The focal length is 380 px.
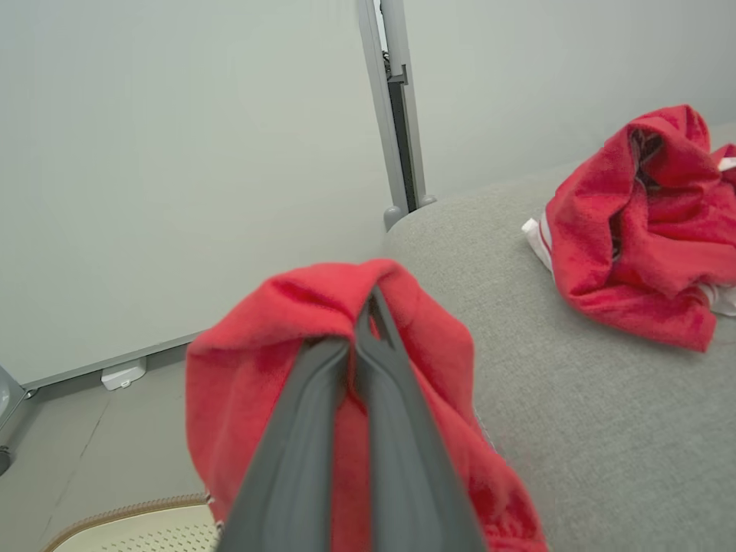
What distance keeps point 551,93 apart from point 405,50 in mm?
305

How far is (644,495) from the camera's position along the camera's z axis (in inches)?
7.01

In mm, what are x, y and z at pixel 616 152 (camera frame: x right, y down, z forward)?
(157, -78, 237)

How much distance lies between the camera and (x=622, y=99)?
2.486ft

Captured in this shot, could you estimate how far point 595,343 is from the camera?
0.808ft

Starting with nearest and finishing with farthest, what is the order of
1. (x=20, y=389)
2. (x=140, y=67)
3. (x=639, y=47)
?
(x=140, y=67), (x=639, y=47), (x=20, y=389)

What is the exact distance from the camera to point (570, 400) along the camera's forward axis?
0.735 ft

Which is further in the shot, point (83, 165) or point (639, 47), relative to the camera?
point (639, 47)

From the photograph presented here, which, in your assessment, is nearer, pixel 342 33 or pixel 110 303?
pixel 342 33

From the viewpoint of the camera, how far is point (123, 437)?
728 millimetres

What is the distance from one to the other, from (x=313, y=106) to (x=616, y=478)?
2.138 ft

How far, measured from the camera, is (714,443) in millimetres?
184

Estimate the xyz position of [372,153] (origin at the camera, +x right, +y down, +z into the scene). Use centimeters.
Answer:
(0.7, -23.5, 71.7)

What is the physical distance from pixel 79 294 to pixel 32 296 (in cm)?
8.8

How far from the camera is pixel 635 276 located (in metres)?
0.231

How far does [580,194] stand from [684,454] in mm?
160

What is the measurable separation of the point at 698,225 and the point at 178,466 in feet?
2.555

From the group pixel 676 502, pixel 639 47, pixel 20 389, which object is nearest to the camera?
pixel 676 502

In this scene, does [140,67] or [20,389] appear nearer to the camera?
[140,67]

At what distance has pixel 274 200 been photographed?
722 mm

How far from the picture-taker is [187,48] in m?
0.567

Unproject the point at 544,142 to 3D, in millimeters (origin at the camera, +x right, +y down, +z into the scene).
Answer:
(364, -277, 776)

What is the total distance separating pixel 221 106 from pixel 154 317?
46.8 centimetres
